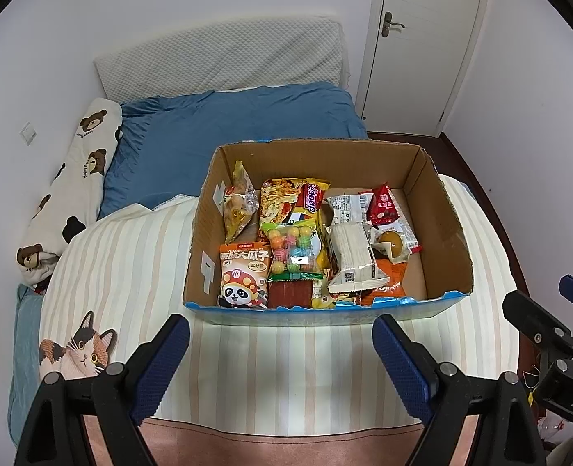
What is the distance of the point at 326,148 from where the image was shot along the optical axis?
0.38 meters

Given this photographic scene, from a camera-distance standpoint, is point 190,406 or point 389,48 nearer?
point 190,406

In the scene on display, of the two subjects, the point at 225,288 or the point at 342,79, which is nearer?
the point at 225,288

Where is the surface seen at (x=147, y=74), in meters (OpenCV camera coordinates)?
(-0.797, -0.940, 1.089)

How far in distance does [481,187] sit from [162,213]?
1.84 metres

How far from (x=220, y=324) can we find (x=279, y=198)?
21.1 cm

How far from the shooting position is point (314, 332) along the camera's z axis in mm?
326

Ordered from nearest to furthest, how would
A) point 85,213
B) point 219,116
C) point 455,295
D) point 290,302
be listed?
point 455,295
point 290,302
point 85,213
point 219,116

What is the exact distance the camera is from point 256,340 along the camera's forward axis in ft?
1.06

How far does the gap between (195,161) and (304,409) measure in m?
0.94

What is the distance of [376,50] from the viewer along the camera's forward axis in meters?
1.21

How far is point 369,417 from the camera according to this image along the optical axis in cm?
26.4

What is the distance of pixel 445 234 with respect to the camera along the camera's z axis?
11.93 inches

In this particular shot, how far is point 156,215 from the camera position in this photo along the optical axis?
418 mm

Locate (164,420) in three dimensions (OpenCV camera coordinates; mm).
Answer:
(-175, 270, 257)

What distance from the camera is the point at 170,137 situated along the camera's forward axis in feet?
3.37

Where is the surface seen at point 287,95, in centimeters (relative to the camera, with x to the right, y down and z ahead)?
(1.0, -69.8, 114.8)

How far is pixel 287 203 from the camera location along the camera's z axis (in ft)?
1.27

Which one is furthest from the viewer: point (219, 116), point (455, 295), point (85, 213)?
point (219, 116)

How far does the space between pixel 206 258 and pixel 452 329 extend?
15.07 inches

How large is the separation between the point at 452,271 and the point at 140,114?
5.316 ft

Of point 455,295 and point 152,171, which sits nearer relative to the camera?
point 455,295

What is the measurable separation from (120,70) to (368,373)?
175.2cm
